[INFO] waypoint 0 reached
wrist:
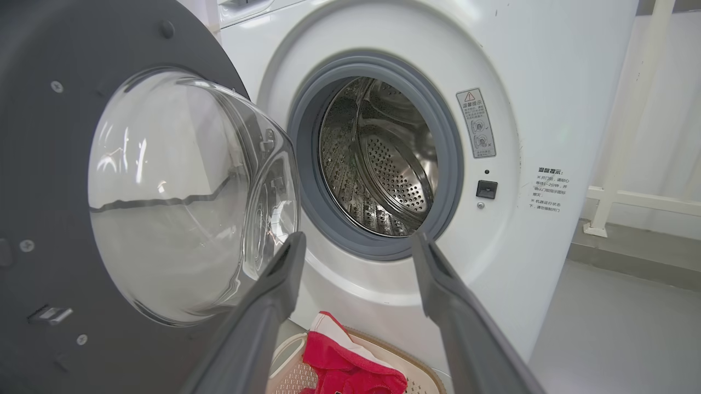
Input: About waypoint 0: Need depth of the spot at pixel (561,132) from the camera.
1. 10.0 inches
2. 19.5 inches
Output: 1. 10.0 inches
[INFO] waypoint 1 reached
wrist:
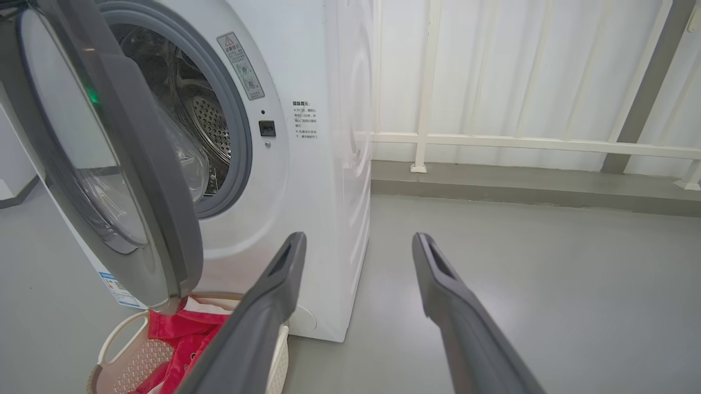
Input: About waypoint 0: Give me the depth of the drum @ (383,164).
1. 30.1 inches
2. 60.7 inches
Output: 1. 30.1 inches
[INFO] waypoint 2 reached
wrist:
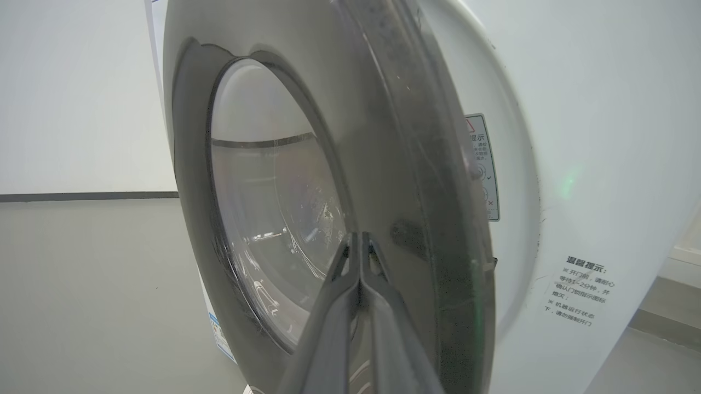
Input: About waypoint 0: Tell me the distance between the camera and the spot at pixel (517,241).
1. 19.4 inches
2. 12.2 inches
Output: 2. 12.2 inches
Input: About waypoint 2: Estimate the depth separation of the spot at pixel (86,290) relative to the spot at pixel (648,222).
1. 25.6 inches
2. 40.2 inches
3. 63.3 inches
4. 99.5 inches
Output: 1. 25.6 inches
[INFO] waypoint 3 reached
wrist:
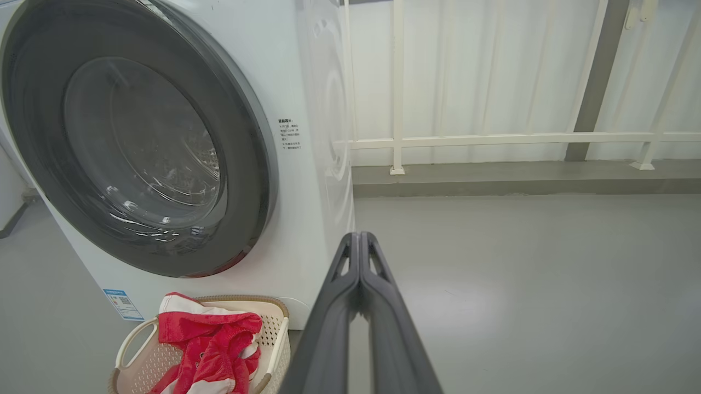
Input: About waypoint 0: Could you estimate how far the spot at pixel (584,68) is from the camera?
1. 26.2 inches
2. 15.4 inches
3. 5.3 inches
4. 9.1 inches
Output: 4. 9.1 inches
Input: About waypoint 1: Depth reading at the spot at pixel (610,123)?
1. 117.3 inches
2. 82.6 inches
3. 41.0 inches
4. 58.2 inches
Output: 3. 41.0 inches
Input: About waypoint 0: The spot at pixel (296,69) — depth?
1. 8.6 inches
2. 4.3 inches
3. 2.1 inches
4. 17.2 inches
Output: 4. 17.2 inches
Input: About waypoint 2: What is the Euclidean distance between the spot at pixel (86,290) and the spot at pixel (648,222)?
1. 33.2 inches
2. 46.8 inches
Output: 2. 46.8 inches
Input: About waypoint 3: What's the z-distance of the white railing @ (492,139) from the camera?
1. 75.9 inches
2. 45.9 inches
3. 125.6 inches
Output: 2. 45.9 inches
